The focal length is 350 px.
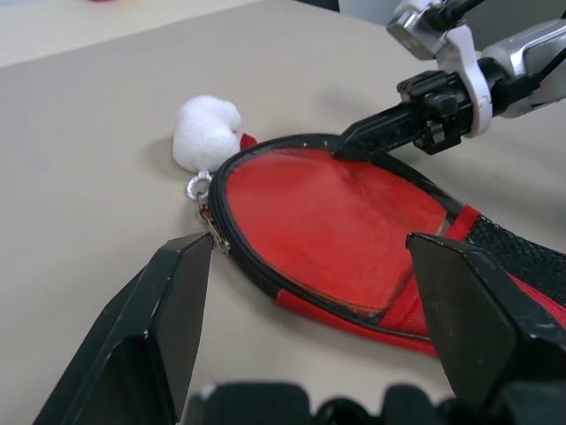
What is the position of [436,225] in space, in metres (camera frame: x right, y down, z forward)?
(0.106, 0.008, 0.240)

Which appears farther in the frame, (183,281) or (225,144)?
(225,144)

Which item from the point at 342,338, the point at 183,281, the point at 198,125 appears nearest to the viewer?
the point at 183,281

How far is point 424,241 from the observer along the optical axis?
9.6cm

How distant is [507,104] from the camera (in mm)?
248

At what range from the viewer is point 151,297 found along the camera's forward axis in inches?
2.57

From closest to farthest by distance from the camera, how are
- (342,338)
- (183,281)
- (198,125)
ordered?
(183,281) < (342,338) < (198,125)

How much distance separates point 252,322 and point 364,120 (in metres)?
0.18

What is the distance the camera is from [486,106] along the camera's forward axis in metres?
0.24

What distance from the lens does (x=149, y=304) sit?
0.06 metres

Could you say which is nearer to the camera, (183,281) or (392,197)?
(183,281)

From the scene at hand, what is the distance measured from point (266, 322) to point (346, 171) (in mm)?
134

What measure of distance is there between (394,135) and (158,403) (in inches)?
9.74

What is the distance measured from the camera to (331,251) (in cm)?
20.6

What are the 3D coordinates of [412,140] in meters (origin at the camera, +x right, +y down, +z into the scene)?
(0.099, -0.057, 0.267)

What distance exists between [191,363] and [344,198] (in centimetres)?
18.3

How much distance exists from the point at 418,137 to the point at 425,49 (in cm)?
6.2

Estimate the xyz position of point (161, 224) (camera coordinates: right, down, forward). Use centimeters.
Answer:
(-7.7, 0.6, 22.1)

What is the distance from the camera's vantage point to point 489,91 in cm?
24.0

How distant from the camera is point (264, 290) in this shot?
7.55 inches

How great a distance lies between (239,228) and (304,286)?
5.2cm

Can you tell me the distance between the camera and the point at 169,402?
6.6 cm

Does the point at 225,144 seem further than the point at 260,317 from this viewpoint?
Yes
